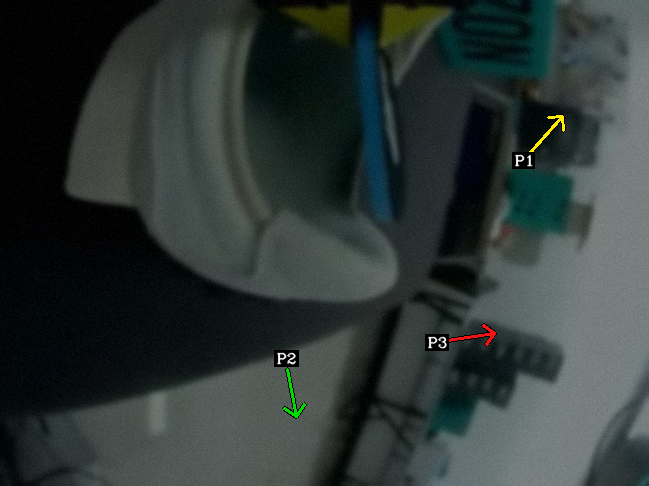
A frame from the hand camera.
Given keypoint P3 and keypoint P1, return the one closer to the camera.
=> It's keypoint P1.
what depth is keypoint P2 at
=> Maybe 2.16 m.
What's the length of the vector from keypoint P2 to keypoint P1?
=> roughly 2.66 m
